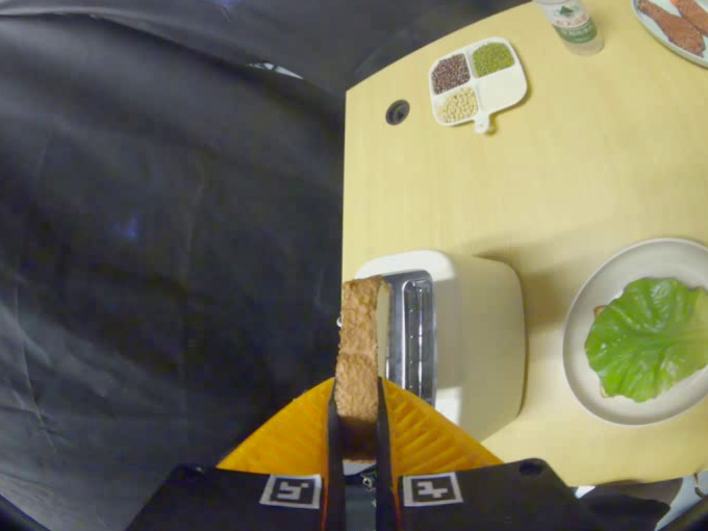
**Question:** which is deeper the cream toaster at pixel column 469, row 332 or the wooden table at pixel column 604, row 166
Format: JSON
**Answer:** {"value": "wooden table"}

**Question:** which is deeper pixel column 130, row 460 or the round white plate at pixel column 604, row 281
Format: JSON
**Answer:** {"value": "pixel column 130, row 460"}

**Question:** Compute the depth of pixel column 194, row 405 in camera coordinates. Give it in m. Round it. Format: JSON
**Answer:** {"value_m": 0.67}

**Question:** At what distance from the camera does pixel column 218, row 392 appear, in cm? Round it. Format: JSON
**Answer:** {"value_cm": 71}

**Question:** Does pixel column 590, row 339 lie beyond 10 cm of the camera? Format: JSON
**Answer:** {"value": true}

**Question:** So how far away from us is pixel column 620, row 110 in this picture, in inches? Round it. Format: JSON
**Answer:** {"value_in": 11}

